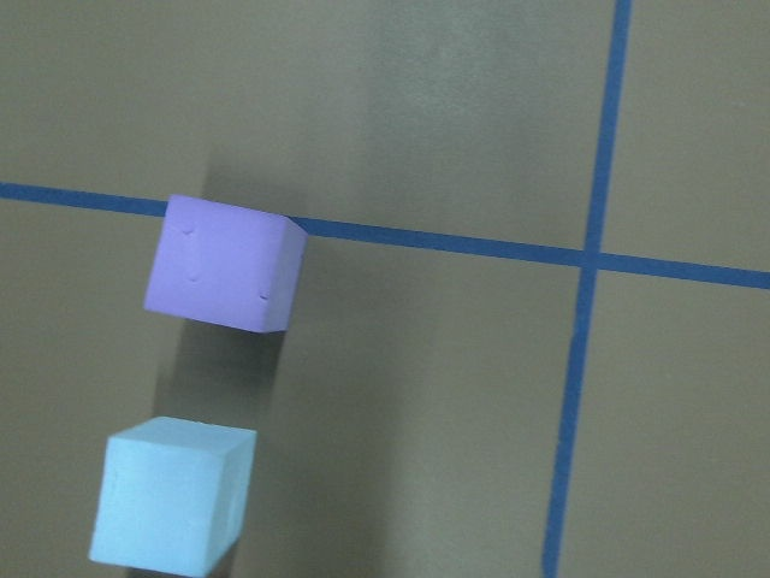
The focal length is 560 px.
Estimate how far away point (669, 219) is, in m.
0.332
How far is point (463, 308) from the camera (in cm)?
33.2
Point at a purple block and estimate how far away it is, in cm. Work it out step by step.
Location: (225, 270)
Opposite edges: (215, 323), (238, 208)
Size in the image = √((238 − 215)² + (323 − 208)²) = 117 px
Physical size ≈ 5.9 cm
Distance = focal length × physical size / size in the image = 560 × 5.9 / 117 = 28.2 cm
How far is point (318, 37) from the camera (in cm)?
34.5
